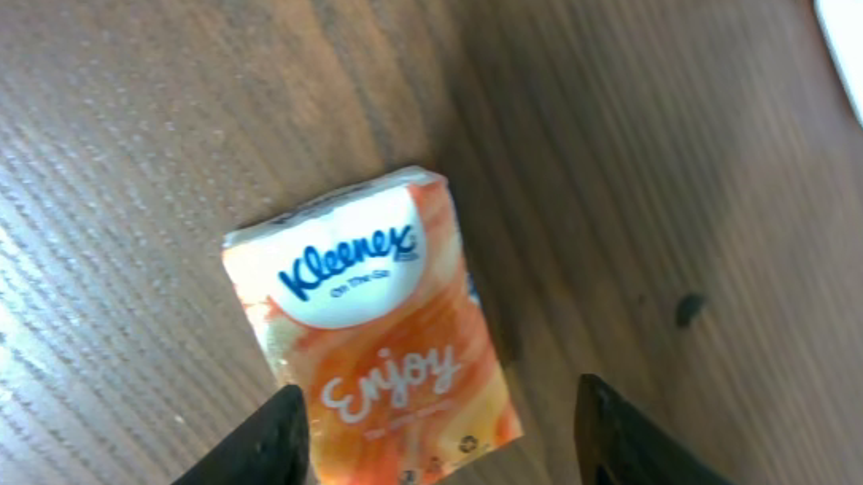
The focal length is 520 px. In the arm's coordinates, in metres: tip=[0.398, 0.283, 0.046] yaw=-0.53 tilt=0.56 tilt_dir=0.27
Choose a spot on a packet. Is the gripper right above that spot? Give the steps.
Packet: pixel (348, 271)
Where the gripper would land: (388, 387)
Error right in the image ≈ -0.010 m
Error up in the image ≈ 0.027 m
Image right, in the arm's axes = (cos(yaw), sin(yaw)) = (cos(-0.53), sin(-0.53)) = (0.863, -0.506)
Image up, in the arm's axes = (-sin(yaw), cos(yaw)) = (0.506, 0.863)
Move = error right · image right + error up · image up = -0.010 · (0.863, -0.506) + 0.027 · (0.506, 0.863) = (0.005, 0.028) m
New position = tip + move = (0.398, 0.283) + (0.005, 0.028) = (0.403, 0.311) m
Distance to move = √(0.005² + 0.028²) = 0.028 m
Lined up (within 0.02 m)? 0.028 ≥ 0.02, so no
